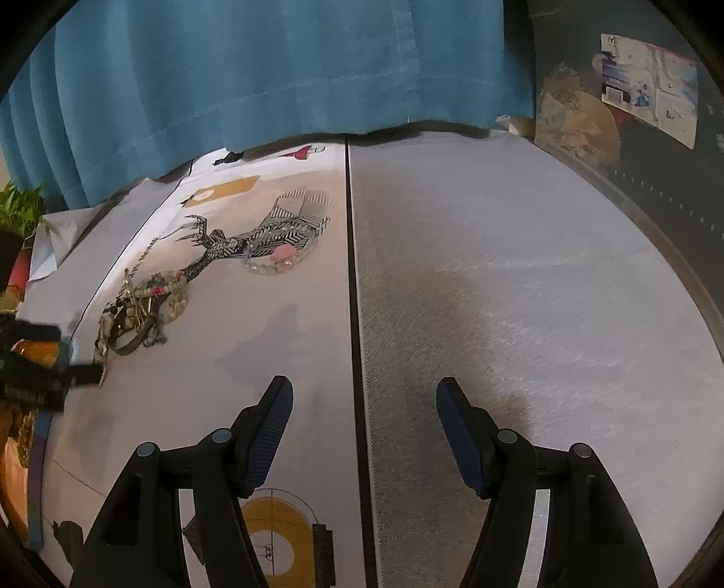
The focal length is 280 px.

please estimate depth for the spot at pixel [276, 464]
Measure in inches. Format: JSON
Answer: {"answer_in": 4.4}
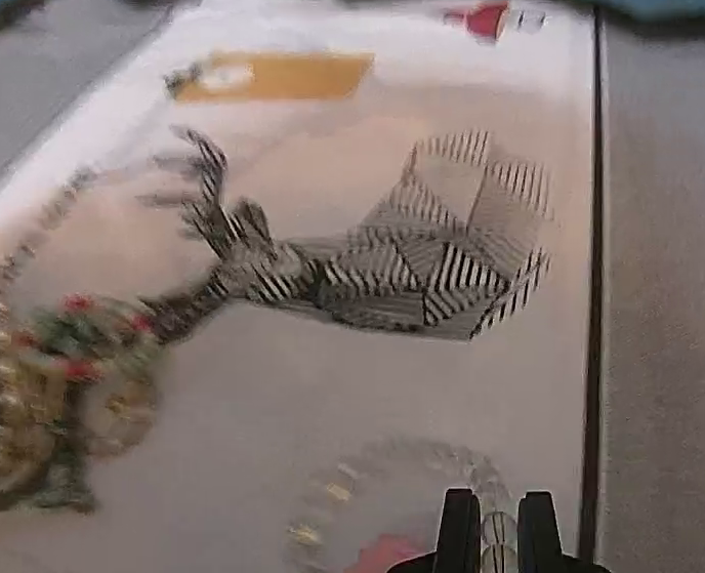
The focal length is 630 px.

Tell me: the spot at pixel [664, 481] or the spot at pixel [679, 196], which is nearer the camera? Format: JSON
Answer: {"answer": "spot at pixel [664, 481]"}
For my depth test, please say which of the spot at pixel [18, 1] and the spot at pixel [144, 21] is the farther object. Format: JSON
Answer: {"answer": "spot at pixel [18, 1]"}
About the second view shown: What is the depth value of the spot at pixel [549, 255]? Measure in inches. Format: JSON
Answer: {"answer_in": 8.6}
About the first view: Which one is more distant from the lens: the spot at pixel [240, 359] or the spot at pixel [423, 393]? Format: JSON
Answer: {"answer": "spot at pixel [240, 359]"}
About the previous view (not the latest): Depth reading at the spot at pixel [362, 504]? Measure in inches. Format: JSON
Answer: {"answer_in": 3.9}
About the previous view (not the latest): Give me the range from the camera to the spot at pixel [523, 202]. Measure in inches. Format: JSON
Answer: {"answer_in": 9.5}
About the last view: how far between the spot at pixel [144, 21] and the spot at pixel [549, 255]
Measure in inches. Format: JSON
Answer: {"answer_in": 16.0}
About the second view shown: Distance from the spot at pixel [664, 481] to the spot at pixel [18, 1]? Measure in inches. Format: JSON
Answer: {"answer_in": 27.4}
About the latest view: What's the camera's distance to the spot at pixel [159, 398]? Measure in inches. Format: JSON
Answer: {"answer_in": 7.8}
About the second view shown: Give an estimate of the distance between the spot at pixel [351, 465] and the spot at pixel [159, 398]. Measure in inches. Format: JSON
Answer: {"answer_in": 2.8}
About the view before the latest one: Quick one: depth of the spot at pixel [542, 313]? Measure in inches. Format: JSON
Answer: {"answer_in": 6.0}
